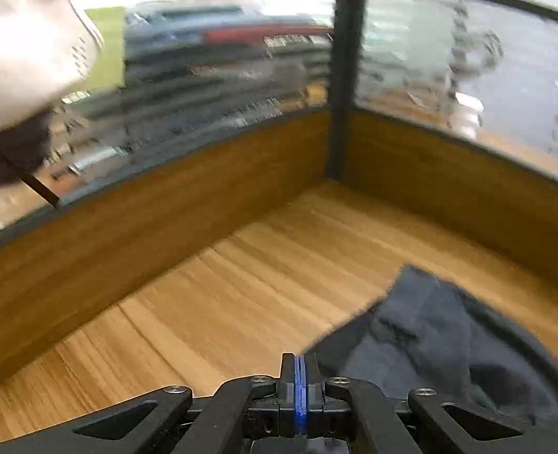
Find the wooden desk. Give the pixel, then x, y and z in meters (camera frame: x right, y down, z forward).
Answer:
(250, 290), at (-0.031, 0.068, 0.418)

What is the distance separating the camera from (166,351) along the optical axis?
346 mm

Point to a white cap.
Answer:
[26, 50]

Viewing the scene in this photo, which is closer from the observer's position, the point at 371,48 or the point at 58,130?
the point at 58,130

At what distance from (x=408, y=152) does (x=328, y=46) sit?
0.192 metres

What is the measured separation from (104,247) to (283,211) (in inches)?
10.30

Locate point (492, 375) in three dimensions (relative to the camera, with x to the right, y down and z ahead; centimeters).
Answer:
(18.0, 12.3, 28.0)

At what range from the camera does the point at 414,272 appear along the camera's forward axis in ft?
1.273

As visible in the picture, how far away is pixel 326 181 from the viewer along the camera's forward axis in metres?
0.626

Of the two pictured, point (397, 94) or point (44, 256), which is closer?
point (44, 256)

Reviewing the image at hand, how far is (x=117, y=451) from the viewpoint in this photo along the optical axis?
2.41 inches

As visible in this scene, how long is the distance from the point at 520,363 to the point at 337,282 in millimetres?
216

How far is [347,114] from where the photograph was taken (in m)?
0.567

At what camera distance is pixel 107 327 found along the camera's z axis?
14.41 inches

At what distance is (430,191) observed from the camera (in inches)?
20.73

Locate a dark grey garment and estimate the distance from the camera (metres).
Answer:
[449,348], 0.305 metres

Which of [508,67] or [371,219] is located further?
[371,219]

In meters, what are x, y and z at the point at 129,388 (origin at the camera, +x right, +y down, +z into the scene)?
(-0.135, 0.139, 0.309)

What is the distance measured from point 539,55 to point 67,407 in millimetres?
617

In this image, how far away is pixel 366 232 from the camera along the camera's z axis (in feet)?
1.681
